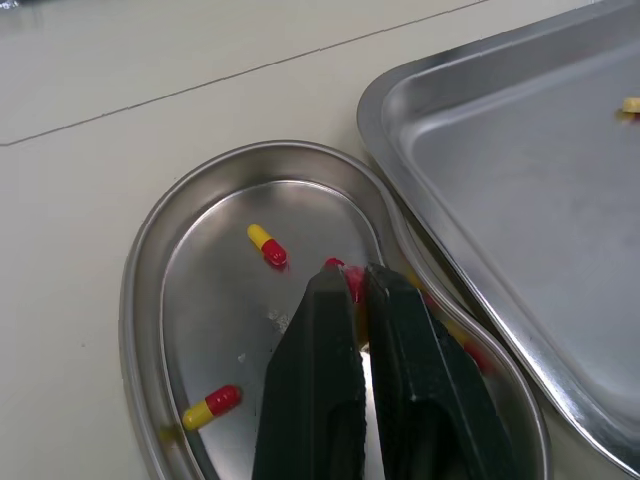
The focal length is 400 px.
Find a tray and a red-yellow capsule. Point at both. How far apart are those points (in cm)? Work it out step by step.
Tray: pixel (550, 202), depth ≈ 18.5 cm
Red-yellow capsule: pixel (263, 240), depth ≈ 16.6 cm
Offset across the image ≈ 13.4 cm
Depth offset = 18.5 - 16.6 = 1.9 cm
Total distance = √(offset across the image² + depth offset²) = √(13.4² + 1.9²) = 13.5 cm
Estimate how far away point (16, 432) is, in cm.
12.8
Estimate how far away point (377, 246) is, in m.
0.163
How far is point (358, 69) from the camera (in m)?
0.232
